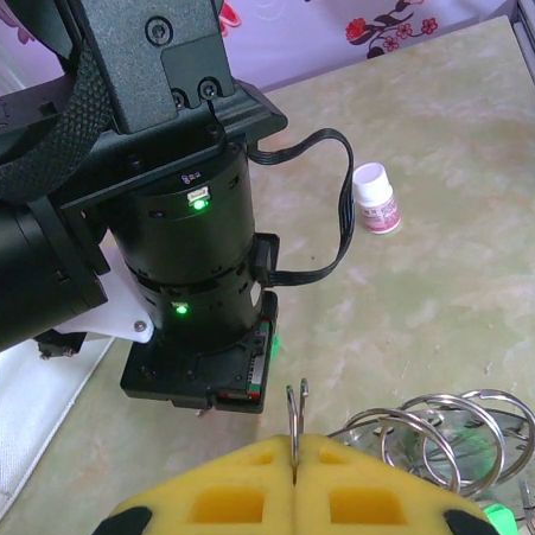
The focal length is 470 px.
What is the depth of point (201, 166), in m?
0.148
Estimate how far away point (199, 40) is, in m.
0.120
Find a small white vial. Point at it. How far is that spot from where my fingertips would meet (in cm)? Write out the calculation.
Where the fingertips would meet: pixel (294, 430), depth ≈ 9.5 cm
Small white vial: pixel (375, 196), depth ≈ 34.8 cm
Ahead = object depth - fingertip depth = 34.8 - 9.5 = 25.3 cm
Right of the fingertips ≈ 6.3 cm
Down from the fingertips ≈ -9.5 cm
Straight-line distance = sqrt(ahead^2 + right^2 + down^2) = sqrt(25.3^2 + 6.3^2 + (-9.5)^2) = 27.7 cm
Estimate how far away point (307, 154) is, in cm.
49.6
